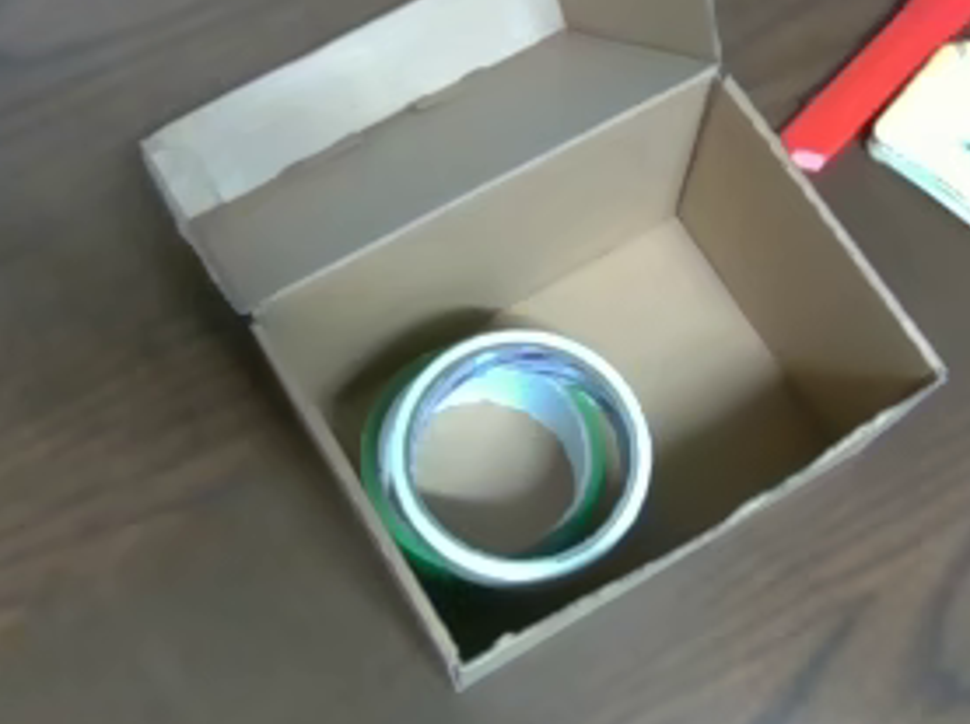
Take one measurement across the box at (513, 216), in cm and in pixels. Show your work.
Actual size ~ 26.2 cm
Opposite edges: (393, 16), (708, 541)
Apparent size = sqrt((708 - 393)**2 + (541 - 16)**2) = 612 px
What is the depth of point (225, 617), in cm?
45.8
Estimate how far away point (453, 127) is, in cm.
46.3
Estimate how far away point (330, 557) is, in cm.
46.4
